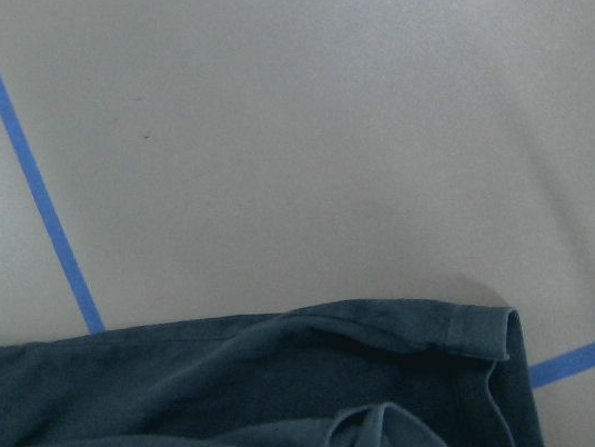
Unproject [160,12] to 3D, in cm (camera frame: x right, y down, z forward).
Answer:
(-7.4, -11.3, 27.5)

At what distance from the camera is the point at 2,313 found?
0.30 m

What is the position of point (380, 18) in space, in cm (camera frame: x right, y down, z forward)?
(4.0, -9.9, 24.9)

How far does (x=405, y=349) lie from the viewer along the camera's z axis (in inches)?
9.24

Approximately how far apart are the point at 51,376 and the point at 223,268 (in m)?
0.12

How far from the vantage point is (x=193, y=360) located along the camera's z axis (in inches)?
10.29

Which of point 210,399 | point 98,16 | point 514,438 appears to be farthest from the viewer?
point 98,16

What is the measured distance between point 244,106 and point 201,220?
0.06 m

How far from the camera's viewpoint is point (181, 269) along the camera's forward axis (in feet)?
0.88

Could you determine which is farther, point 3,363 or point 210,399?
point 3,363

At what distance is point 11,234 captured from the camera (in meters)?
0.29

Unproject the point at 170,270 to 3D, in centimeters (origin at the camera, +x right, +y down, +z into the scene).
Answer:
(-6.7, 2.5, 27.0)

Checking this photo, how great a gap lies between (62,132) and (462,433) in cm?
25.8

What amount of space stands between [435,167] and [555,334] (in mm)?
91

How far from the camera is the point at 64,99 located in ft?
0.94

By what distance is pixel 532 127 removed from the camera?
0.23 meters

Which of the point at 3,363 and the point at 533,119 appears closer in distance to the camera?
the point at 533,119

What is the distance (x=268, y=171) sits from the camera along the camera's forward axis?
0.26 m

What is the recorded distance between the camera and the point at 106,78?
0.28 m

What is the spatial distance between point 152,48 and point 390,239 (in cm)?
16.2

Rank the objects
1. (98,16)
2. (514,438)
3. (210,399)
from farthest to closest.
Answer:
(98,16) → (210,399) → (514,438)

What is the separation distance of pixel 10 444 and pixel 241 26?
0.26 meters

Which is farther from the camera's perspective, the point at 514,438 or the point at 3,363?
the point at 3,363
